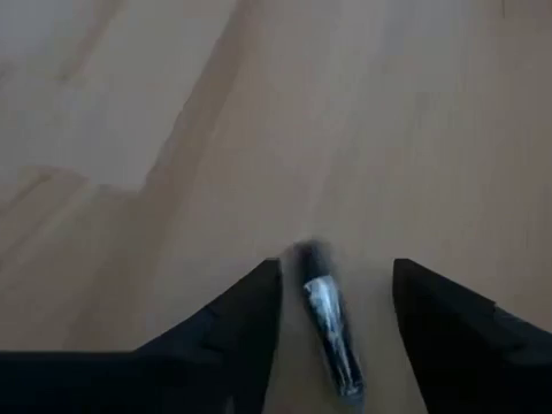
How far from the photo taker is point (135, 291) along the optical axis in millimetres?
114

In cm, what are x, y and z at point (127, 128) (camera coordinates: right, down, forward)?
(-5.4, -2.9, 13.8)

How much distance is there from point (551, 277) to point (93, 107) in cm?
16.8

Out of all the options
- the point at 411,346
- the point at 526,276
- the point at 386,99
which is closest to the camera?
the point at 411,346

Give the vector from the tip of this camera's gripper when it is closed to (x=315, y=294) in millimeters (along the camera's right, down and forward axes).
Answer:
(-5, 6, 0)

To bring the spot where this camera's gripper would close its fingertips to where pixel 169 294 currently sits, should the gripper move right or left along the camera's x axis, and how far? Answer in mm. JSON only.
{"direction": "left", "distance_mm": 48}

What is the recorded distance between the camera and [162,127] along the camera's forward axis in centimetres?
13.8

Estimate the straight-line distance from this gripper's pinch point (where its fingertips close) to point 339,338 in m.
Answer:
0.018

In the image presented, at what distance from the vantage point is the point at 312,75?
0.147 m

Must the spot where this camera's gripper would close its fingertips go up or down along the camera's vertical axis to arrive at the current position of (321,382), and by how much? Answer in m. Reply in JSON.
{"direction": "down", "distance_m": 0.029}

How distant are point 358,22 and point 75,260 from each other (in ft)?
0.467

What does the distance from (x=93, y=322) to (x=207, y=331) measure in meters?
0.062

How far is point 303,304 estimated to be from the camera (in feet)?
0.364

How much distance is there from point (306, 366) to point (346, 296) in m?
0.023

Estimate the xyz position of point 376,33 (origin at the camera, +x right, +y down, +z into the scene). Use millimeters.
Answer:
(43, -73, 156)

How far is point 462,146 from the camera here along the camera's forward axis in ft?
0.433

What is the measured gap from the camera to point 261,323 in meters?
0.081

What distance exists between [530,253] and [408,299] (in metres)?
0.055

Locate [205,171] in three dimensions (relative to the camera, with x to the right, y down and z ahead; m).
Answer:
(-0.024, -0.012, 0.130)

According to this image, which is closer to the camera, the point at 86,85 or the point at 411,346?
the point at 411,346

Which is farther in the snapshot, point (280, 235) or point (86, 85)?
point (86, 85)

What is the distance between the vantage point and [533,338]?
0.059 m

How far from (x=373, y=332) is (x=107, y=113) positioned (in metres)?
0.120

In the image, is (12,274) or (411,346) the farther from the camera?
(12,274)

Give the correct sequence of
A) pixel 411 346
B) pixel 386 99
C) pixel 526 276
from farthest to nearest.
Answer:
1. pixel 386 99
2. pixel 526 276
3. pixel 411 346

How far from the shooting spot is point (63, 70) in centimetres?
15.1

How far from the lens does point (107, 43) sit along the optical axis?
0.156 meters
